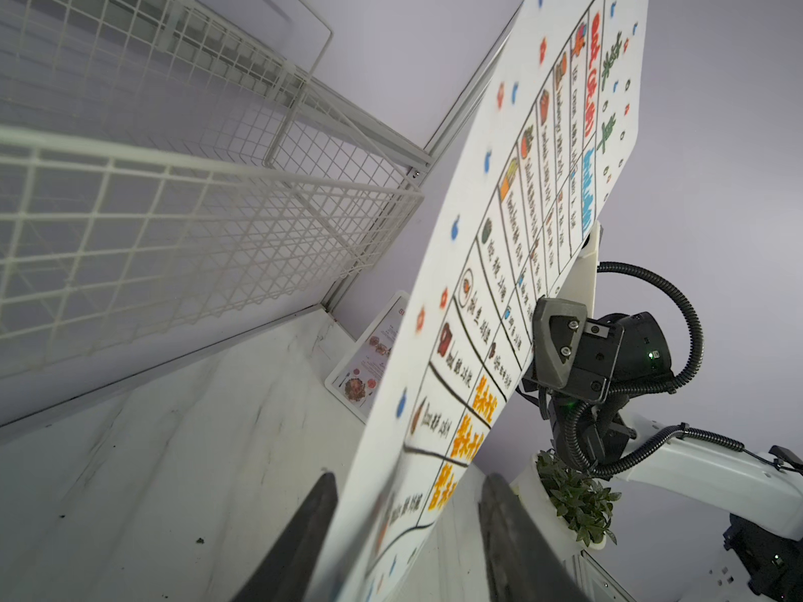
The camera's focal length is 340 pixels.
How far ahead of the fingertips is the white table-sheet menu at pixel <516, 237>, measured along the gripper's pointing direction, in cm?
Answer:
6.9 centimetres
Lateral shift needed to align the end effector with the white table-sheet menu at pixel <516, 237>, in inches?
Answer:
1.6 inches right
